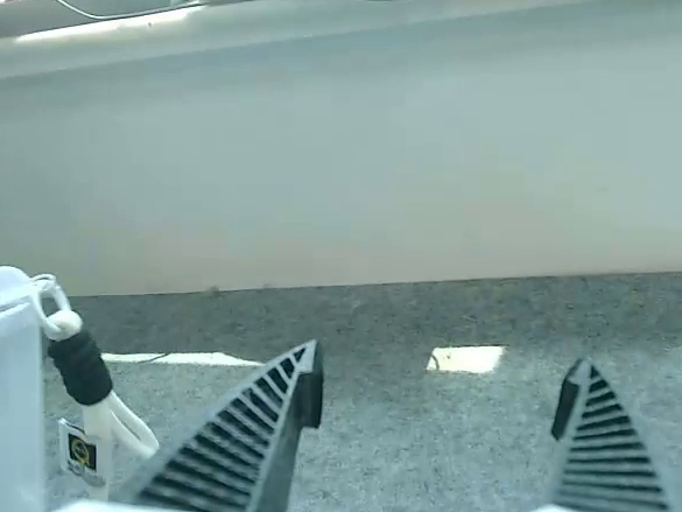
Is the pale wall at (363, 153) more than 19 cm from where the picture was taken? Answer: yes
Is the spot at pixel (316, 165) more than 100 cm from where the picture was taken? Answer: no
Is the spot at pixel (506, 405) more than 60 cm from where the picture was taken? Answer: no
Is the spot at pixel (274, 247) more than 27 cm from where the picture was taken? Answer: yes
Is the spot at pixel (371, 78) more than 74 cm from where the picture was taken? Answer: no
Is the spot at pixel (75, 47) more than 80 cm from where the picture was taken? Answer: no
